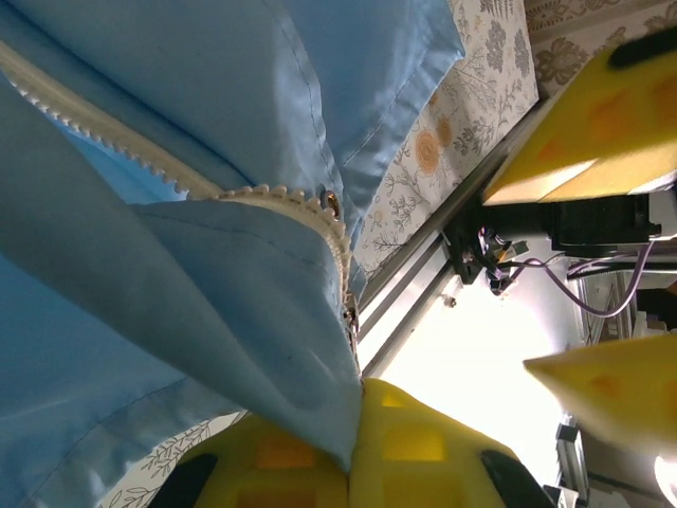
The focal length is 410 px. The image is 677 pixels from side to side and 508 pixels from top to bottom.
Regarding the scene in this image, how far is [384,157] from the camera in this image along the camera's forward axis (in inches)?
11.50

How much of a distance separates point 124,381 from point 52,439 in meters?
0.03

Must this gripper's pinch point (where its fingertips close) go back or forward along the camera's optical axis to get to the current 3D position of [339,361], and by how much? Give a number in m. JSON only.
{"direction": "back", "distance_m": 0.024}

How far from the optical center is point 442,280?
39.9 centimetres

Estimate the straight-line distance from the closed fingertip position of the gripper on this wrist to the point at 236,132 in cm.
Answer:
7.0

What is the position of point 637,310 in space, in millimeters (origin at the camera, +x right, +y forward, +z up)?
(874, 1207, -165)

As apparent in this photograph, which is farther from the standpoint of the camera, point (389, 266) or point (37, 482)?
point (389, 266)

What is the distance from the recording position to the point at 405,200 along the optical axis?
0.35 metres

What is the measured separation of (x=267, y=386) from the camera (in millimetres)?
59

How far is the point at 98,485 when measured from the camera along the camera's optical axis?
160mm

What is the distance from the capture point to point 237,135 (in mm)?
99

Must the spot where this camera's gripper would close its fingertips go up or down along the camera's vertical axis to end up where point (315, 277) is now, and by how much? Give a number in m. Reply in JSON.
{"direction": "up", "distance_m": 0.030}

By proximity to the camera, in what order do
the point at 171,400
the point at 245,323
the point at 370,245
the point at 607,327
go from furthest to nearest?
1. the point at 607,327
2. the point at 370,245
3. the point at 171,400
4. the point at 245,323

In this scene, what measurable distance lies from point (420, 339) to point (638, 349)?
28.2cm

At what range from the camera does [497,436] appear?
1.645 feet

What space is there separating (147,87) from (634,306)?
1.43m

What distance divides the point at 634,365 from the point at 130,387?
0.16 meters

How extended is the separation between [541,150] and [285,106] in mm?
64

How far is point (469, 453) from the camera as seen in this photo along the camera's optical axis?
62 millimetres

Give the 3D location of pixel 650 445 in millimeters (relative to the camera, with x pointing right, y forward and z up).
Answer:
(63, 84, -39)

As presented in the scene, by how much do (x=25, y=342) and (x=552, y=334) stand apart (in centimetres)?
70.2

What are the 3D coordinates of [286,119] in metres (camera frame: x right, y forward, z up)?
(-0.015, 0.107, 0.035)

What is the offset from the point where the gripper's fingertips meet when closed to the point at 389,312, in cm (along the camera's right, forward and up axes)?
(3.7, 24.1, -1.3)

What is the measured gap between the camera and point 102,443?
0.513ft

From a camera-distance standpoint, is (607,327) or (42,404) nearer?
(42,404)

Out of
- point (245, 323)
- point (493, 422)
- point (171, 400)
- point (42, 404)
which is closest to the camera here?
point (245, 323)
